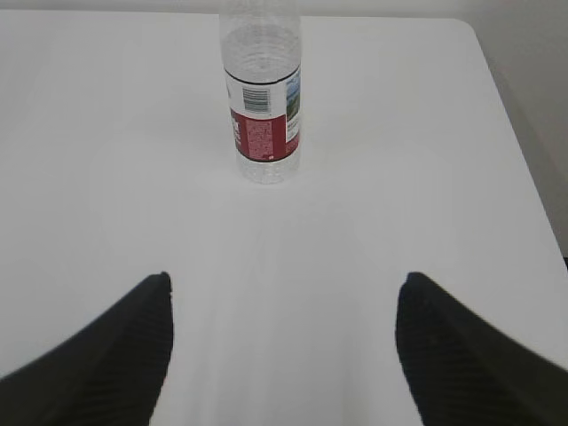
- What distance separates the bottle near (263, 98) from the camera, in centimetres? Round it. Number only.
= 34
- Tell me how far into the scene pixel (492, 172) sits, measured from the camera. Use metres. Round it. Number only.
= 0.44
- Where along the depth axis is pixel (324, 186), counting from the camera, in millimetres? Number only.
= 428
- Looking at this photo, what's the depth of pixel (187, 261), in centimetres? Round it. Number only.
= 38
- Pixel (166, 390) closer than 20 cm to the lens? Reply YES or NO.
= NO.
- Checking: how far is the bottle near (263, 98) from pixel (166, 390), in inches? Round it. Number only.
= 9
